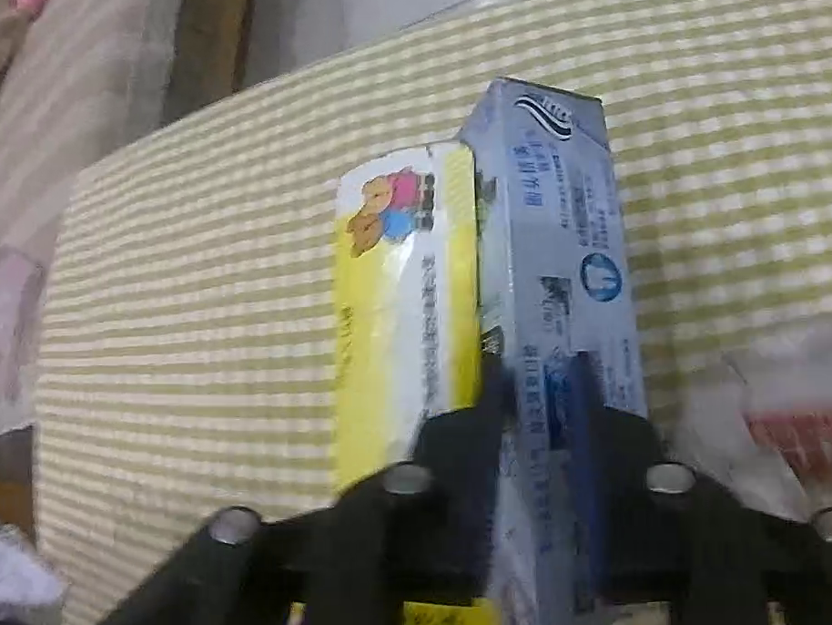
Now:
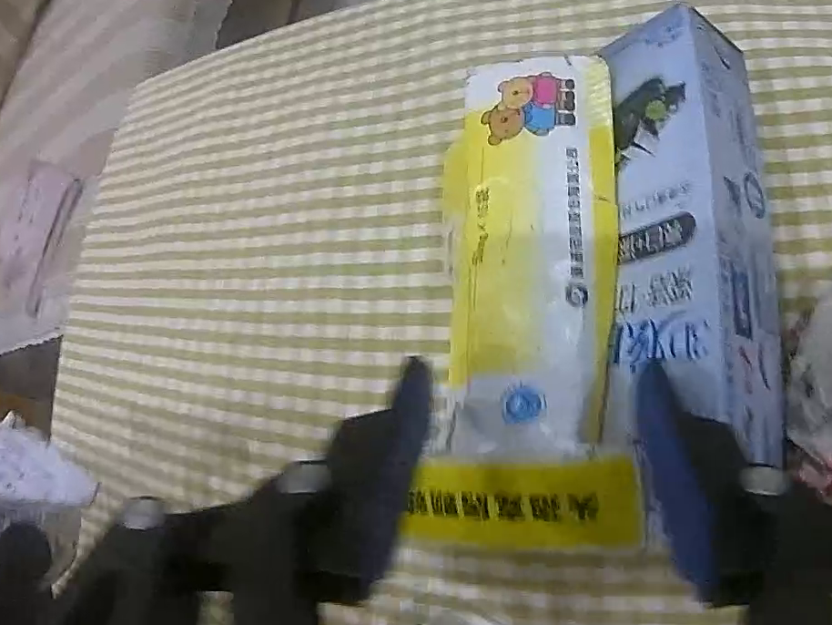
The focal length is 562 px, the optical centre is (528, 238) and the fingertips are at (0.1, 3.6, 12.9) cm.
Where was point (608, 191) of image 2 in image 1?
[469, 292]
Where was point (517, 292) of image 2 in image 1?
[378, 413]
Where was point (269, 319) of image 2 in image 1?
[207, 413]
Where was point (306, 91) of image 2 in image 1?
[221, 180]
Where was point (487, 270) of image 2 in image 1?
[351, 393]
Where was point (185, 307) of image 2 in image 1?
[133, 401]
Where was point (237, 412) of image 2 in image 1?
[188, 501]
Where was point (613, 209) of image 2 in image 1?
[474, 310]
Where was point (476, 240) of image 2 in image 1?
[341, 363]
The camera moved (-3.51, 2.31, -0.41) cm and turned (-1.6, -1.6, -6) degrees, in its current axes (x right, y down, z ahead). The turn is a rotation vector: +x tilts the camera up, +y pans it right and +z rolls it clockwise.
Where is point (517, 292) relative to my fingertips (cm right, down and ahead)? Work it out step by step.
In image 1: (378, 413)
Lens distortion: small
With the camera's turn undone = (378, 413) rotated by (1.6, 1.6, 6) degrees = (379, 379)
Disparity in x = 379 - 517 = -138 px
Pixels from centre = 379 - 528 = -149 px
Depth = (focal length * move right - pixels from centre * move ahead) / disparity = (562 * (-3.51) - (-149) * (-0.41)) / (-138) = (-1972.62 - 61.09) / (-138) = -2033.71 / (-138) = 14.7 cm
Right of the camera = (x - centre x) * depth / focal length = (517 - 528) * 14.7 / 562 = -0.3 cm
Down from the camera = (y - centre y) * depth / focal length = (292 - 238) * 14.7 / 562 = 1.4 cm
Offset = (right, down, depth) - fingertips = (-0.3, 1.4, 14.7) - (0.1, 3.6, 12.9) = (-0.4, -2.2, 1.8) cm
Between the fingers? no
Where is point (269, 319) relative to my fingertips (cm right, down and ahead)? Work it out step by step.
In image 1: (207, 413)
Lens distortion: too large to triangulate
Estimated depth: about 23.2 cm
Right of the camera: about -11.7 cm
Down from the camera: about 3.6 cm
Offset = (right, down, depth) - fingertips = (-11.7, 3.6, 23.2) - (0.1, 3.6, 12.9) = (-11.8, 0.0, 10.3) cm
Between the fingers? no
